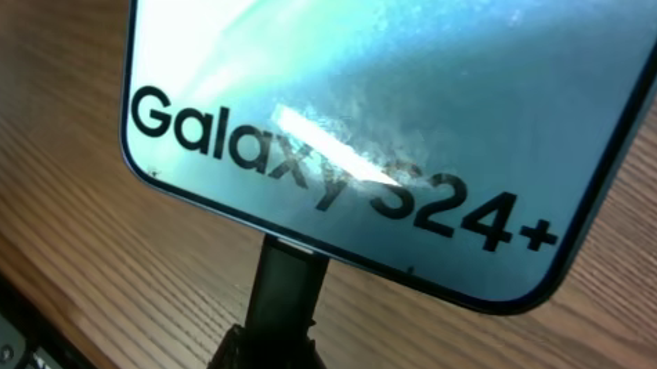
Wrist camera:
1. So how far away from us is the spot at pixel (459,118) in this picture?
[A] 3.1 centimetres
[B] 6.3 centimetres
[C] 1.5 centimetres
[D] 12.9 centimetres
[B] 6.3 centimetres
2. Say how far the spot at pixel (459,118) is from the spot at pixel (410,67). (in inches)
0.4 inches
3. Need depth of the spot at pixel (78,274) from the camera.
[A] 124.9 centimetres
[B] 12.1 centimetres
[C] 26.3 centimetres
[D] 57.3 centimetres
[C] 26.3 centimetres
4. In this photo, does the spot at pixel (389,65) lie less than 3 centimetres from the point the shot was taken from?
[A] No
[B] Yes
[A] No
